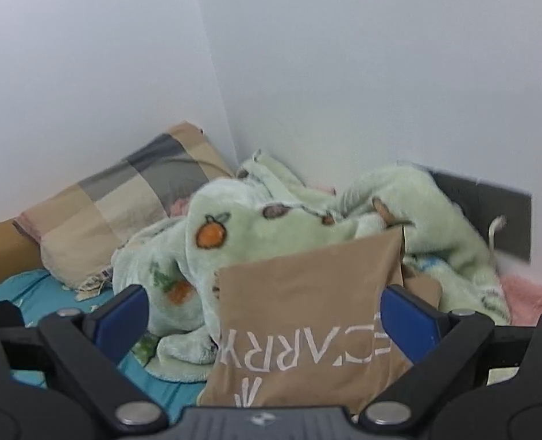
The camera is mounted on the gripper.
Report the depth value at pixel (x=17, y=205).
about 51.1 inches
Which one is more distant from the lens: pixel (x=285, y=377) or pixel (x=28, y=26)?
pixel (x=28, y=26)
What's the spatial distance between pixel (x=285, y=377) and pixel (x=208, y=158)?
about 39.6 inches
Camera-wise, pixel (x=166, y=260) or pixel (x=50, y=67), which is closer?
pixel (x=166, y=260)
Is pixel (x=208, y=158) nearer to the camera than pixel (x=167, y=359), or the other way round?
pixel (x=167, y=359)
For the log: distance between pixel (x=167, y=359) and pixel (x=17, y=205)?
about 38.8 inches
